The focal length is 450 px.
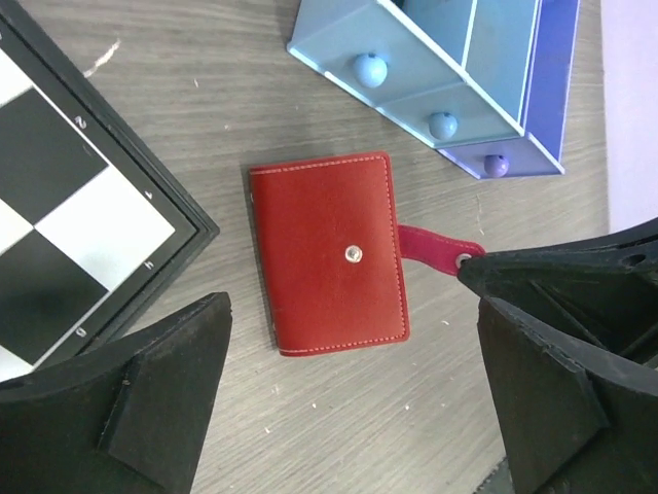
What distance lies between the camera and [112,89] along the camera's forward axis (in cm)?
19.9

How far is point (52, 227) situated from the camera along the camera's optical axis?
0.168m

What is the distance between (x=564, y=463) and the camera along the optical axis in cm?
8.3

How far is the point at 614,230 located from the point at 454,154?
0.465 meters

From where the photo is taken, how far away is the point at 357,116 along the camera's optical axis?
29.5 cm

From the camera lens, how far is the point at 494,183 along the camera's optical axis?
415 millimetres

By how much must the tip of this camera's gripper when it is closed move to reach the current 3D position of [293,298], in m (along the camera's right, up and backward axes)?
(-0.026, -0.009, -0.093)

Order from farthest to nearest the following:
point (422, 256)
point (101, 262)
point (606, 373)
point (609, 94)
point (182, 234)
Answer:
1. point (609, 94)
2. point (422, 256)
3. point (182, 234)
4. point (101, 262)
5. point (606, 373)

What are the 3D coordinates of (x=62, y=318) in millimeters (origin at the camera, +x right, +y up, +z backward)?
(-98, -26, -171)

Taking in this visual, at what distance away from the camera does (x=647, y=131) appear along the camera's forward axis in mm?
607

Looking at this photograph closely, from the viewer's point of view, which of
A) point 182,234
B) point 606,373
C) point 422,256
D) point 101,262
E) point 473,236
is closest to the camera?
point 606,373

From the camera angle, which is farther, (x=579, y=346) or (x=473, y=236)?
(x=473, y=236)

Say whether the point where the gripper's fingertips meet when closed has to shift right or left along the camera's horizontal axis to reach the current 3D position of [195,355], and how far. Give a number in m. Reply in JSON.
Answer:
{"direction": "left", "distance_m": 0.043}

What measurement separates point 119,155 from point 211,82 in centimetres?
7.0

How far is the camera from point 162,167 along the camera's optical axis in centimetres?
19.2

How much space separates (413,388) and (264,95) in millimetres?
239

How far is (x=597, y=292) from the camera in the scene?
0.191 m

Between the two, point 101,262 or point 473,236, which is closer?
point 101,262

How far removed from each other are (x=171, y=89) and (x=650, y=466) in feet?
0.732

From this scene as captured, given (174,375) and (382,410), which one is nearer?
(174,375)

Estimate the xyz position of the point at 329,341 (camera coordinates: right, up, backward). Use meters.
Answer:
(0.001, -0.051, -0.244)

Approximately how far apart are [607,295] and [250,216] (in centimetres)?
18.0

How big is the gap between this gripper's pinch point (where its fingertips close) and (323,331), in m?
0.099

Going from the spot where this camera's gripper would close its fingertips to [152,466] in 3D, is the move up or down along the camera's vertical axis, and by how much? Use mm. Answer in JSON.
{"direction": "down", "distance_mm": 28}

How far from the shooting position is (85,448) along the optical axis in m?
0.074

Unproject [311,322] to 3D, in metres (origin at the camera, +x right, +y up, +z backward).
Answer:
(-0.009, -0.041, -0.243)

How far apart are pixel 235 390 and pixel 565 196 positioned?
18.78 inches
